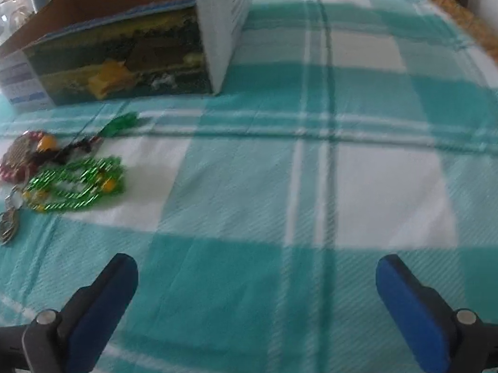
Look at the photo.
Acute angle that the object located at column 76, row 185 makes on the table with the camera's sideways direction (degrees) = 4
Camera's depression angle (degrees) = 55
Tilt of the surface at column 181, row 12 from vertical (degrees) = 0
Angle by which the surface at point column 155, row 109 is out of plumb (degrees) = 90
